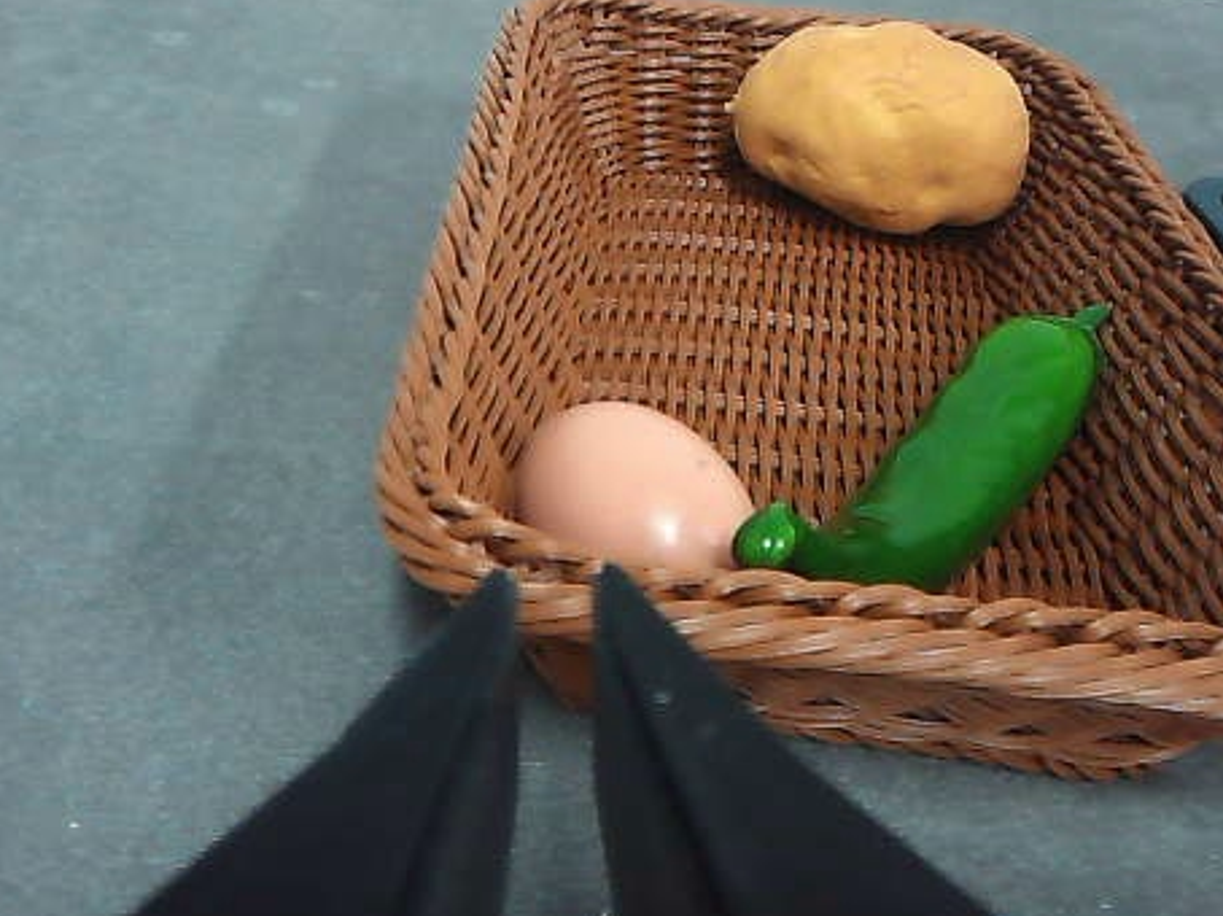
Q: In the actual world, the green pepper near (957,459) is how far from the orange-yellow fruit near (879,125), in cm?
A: Around 13.5 cm, point to point.
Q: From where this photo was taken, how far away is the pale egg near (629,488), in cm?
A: It's 24.2 cm away.
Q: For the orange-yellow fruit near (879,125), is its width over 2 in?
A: Yes
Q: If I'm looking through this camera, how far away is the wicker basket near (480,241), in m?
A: 0.289 m, roughly.
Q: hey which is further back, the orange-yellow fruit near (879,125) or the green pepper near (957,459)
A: The orange-yellow fruit is farther.
